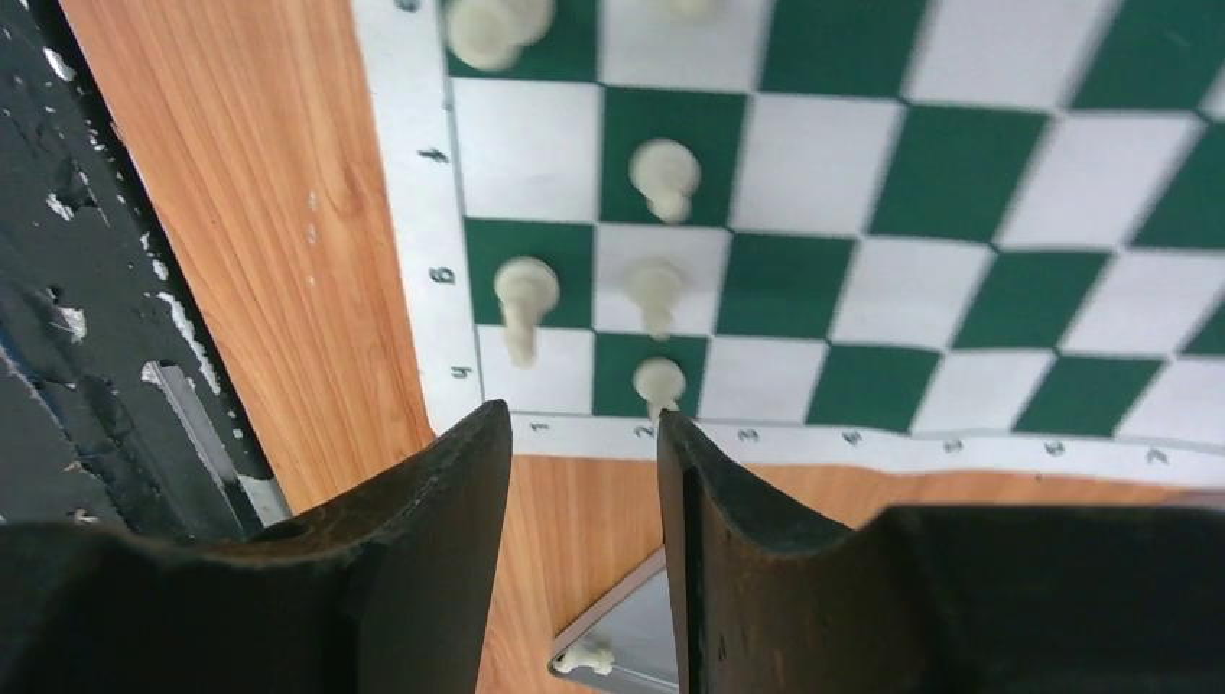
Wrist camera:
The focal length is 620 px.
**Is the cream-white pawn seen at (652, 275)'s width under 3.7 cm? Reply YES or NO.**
YES.

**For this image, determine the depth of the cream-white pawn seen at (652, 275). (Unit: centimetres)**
18.0 cm.

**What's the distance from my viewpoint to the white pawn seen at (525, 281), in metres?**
0.180 m.

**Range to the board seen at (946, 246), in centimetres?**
17.4 cm.

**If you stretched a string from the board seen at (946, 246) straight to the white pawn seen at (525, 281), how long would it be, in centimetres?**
12.0 cm.

